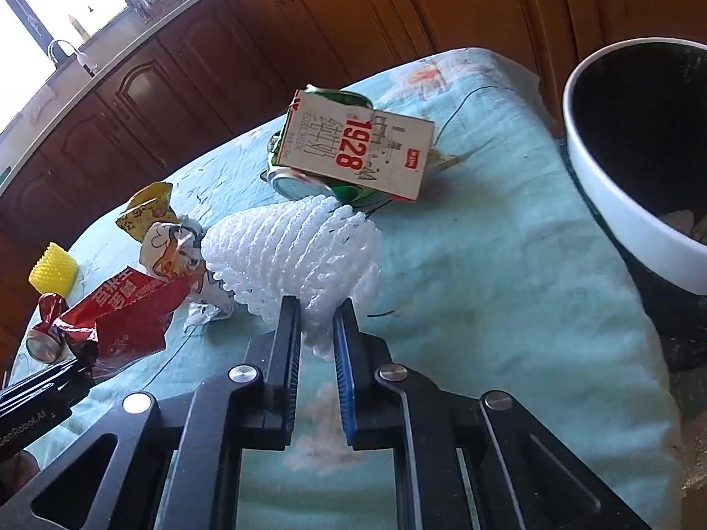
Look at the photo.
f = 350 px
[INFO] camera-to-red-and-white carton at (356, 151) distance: 20 centimetres
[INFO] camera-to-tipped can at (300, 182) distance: 22 centimetres
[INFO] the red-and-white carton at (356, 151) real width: 5 centimetres
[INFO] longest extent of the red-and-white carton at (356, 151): 9 centimetres
